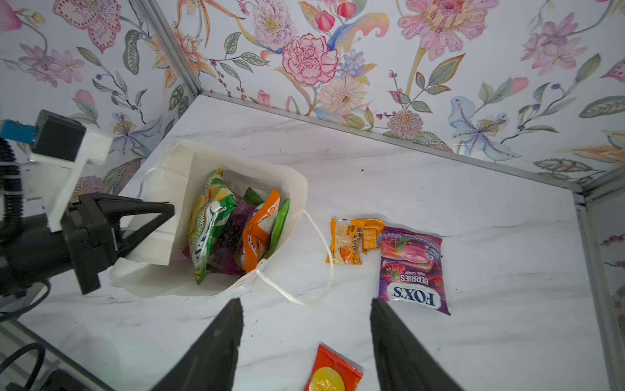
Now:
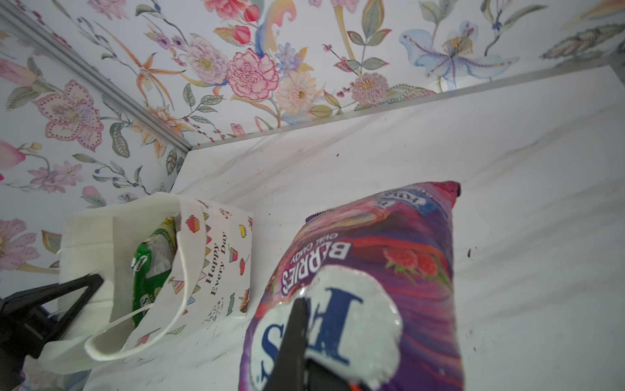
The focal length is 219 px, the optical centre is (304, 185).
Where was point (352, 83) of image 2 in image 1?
[394, 113]
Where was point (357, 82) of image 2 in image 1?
[399, 114]
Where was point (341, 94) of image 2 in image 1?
[380, 116]
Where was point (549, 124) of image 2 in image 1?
[524, 216]
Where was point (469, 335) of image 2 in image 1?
[436, 350]
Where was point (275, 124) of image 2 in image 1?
[305, 111]
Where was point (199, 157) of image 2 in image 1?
[212, 107]
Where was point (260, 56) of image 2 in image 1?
[329, 48]
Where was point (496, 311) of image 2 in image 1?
[458, 339]
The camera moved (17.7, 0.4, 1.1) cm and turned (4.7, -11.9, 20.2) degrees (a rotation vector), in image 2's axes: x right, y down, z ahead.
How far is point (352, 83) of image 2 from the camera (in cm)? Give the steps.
Same point in image 1: (394, 113)
Lens distortion: small, but non-square pixels can throw off triangulation
Depth by eye ≈ 56.1 cm
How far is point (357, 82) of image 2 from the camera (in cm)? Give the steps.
Same point in image 1: (399, 114)
Lens distortion: small, but non-square pixels can throw off triangulation
Depth by eye ≈ 55.4 cm
